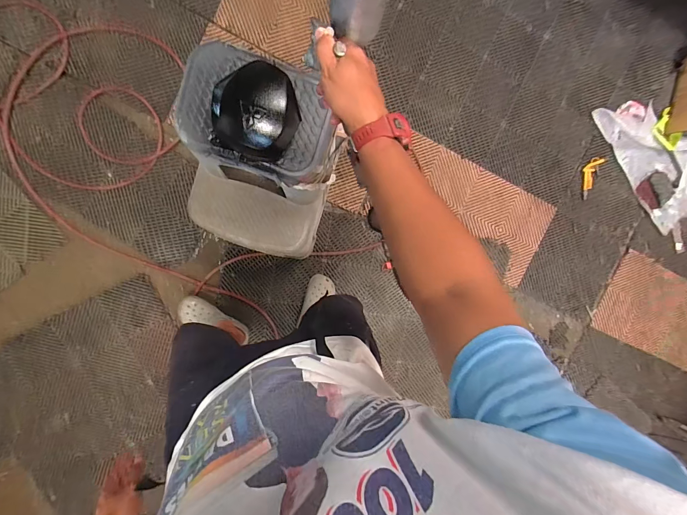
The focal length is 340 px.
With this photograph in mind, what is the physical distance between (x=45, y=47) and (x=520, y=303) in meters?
2.122

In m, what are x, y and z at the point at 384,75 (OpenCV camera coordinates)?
(0.167, -0.739, 1.360)

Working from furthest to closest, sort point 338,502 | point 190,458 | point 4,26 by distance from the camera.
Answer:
1. point 4,26
2. point 190,458
3. point 338,502

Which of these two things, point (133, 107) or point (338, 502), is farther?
point (133, 107)

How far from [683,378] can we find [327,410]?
2123mm

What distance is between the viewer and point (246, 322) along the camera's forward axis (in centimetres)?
139.0

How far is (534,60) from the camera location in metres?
1.398

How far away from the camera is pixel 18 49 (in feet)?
3.850

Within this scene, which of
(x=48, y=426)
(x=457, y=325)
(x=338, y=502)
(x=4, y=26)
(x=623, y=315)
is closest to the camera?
(x=338, y=502)

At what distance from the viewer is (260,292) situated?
139.1 cm

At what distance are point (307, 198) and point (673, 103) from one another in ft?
5.413

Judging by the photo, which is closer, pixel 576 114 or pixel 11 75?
pixel 11 75

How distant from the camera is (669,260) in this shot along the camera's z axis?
1593mm

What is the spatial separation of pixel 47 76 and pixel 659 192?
2553 mm

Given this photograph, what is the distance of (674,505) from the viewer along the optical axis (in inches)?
6.21

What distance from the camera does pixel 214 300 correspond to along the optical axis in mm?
1366

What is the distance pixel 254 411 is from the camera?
0.368 m

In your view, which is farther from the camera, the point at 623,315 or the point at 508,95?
the point at 623,315

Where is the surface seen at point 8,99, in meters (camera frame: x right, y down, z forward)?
(-1.181, -0.556, 1.180)

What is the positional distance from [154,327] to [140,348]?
0.099 m

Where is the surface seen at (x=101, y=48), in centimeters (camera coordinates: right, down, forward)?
(-86.4, -74.7, 119.7)

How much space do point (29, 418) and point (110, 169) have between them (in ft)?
3.371

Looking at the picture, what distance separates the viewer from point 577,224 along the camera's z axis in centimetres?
151.3
